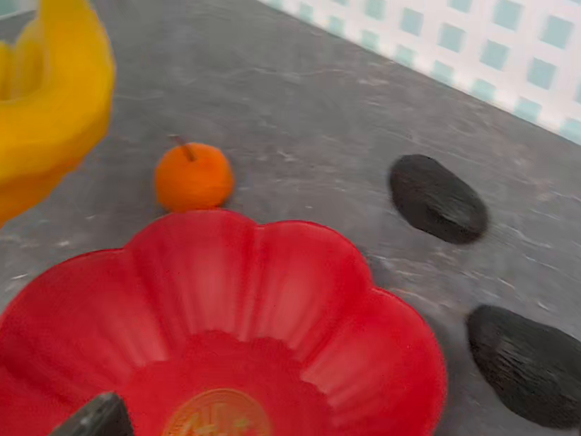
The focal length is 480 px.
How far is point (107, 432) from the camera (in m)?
0.087
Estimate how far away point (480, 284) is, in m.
0.383
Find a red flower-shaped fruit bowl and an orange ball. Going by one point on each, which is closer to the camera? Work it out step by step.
Red flower-shaped fruit bowl: pixel (275, 373), depth ~ 31.0 cm
Orange ball: pixel (194, 178), depth ~ 38.2 cm
Depths: 31.0 < 38.2
Answer: red flower-shaped fruit bowl
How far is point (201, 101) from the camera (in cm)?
52.5
